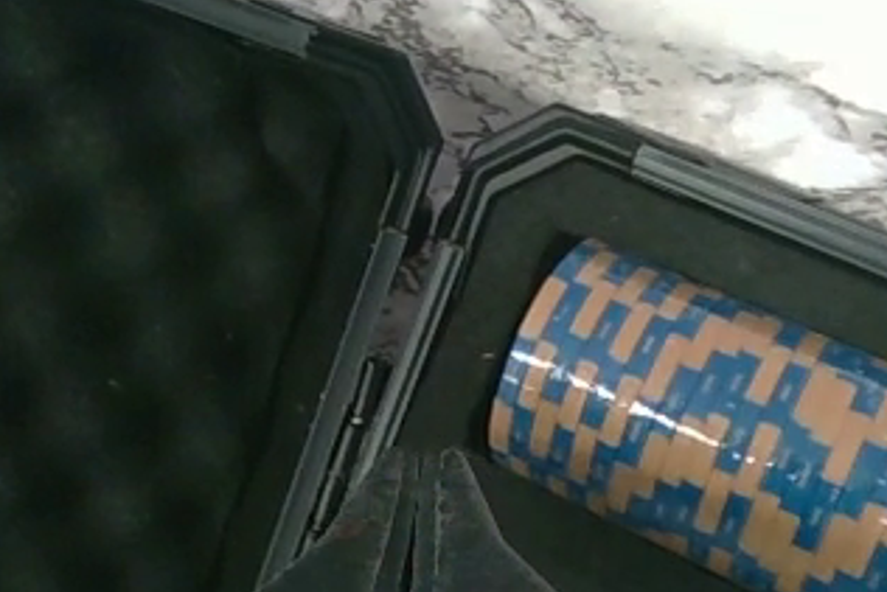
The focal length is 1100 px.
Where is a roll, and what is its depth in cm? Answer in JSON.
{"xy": [790, 461], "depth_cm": 14.7}
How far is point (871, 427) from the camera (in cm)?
14.6
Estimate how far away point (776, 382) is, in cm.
15.1
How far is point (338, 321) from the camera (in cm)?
19.1
